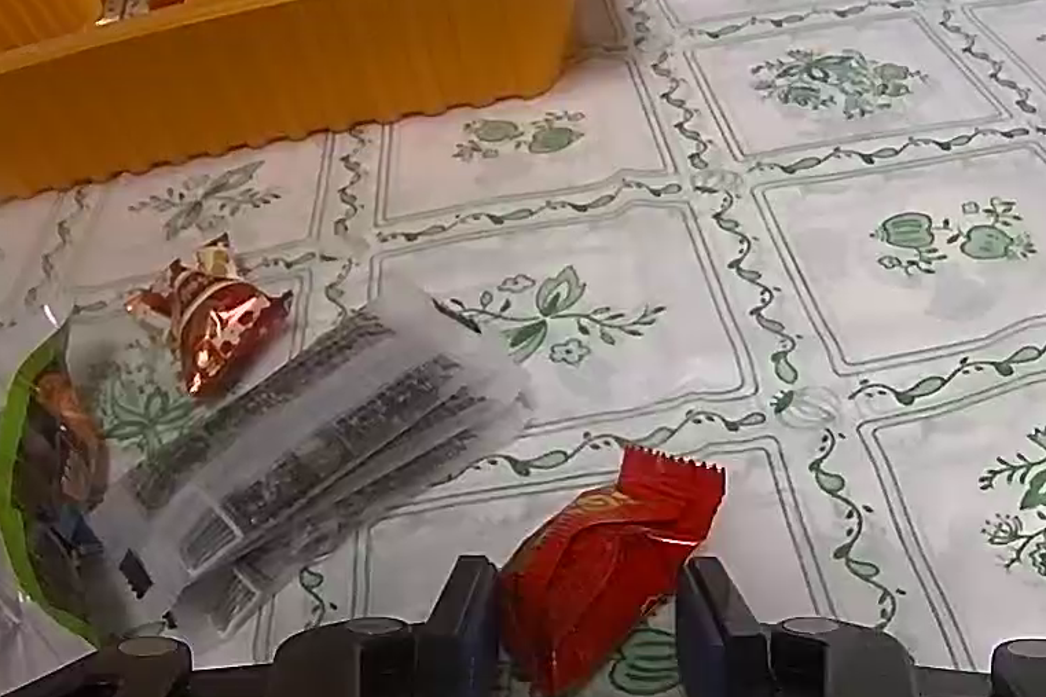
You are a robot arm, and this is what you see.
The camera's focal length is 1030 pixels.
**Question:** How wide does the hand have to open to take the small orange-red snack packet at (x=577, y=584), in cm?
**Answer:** 2.0 cm

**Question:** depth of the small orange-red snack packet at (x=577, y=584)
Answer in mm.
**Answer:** 145 mm

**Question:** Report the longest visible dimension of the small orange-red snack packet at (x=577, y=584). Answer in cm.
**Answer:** 4.0 cm

